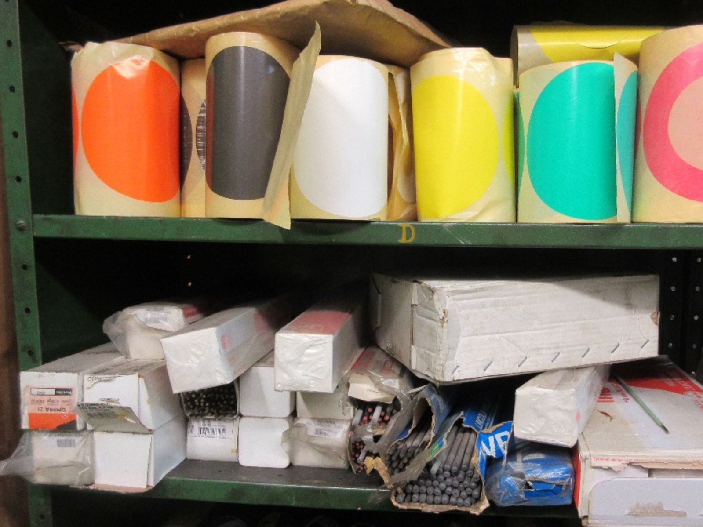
Euclidean distance the blue and white packaging seen at (482, 442) to the long flat white box seen at (514, 324) ... 14.1 cm
the flat box with red stripe seen at (679, 460) z distance from camera ... 65.2 cm
straight-line distance the roll of grey circular labels seen at (244, 118) to the roll of green circular labels seen at (569, 142) ... 36.5 cm
straight-line distance the roll of orange circular labels seen at (125, 130) to the flat box with red stripe seen at (679, 460) ... 73.4 cm
the spot at pixel (471, 354)–the spot at pixel (83, 135) distance ... 53.4 cm
d(the spot at pixel (499, 152), the spot at pixel (441, 468)) ... 37.1 cm
the roll of grey circular labels seen at (244, 118) depth (from camera) ... 68.6 cm
